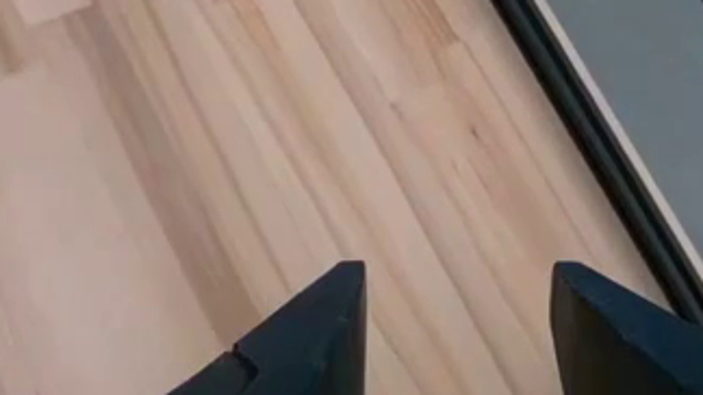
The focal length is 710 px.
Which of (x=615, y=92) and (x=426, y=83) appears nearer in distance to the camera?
(x=426, y=83)

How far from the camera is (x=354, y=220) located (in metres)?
0.455

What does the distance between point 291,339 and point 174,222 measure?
0.371 m

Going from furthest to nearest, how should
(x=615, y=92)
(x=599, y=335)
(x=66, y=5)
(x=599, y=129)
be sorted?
(x=615, y=92), (x=599, y=129), (x=66, y=5), (x=599, y=335)

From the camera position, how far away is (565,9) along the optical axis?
4.929ft

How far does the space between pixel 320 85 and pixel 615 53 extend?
121.6 cm

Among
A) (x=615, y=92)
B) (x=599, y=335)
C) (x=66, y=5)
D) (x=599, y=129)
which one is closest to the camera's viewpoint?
(x=599, y=335)

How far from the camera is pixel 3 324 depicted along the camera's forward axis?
40.8cm

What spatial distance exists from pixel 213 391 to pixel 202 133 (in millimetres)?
396

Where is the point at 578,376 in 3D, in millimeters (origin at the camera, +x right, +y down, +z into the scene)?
(30, 24, 93)

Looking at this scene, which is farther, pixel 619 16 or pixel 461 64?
pixel 619 16

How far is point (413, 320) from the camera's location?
44.7cm

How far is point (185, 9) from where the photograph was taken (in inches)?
18.35

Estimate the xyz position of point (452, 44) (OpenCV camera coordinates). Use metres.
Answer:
(0.072, -0.109, 0.494)

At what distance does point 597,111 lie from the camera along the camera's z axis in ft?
1.587

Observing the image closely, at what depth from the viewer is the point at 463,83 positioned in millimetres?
489

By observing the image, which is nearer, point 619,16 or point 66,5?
point 66,5

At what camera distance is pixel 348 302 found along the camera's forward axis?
89mm

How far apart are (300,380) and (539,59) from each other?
1.514 feet

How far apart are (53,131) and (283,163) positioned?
0.454ft

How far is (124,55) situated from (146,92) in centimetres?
2.8

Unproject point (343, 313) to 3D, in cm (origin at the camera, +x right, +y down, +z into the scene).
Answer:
(-0.1, 1.4, 8.5)

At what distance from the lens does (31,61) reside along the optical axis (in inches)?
17.41
